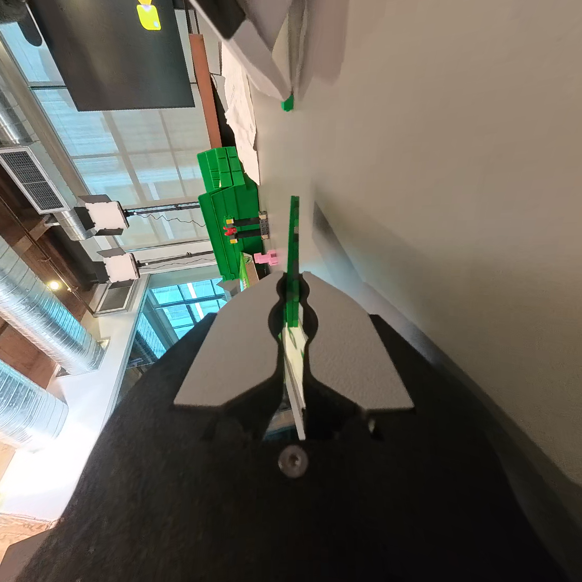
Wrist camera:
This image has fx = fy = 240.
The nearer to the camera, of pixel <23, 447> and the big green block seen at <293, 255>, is the big green block seen at <293, 255>.
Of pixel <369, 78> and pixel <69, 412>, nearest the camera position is pixel <369, 78>.
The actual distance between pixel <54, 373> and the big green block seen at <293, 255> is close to 4124mm.
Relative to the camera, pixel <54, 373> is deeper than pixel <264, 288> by 2831mm.
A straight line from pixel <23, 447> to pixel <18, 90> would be 3811mm long.
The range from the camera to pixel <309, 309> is 99mm.
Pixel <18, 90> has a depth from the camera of 2777mm.
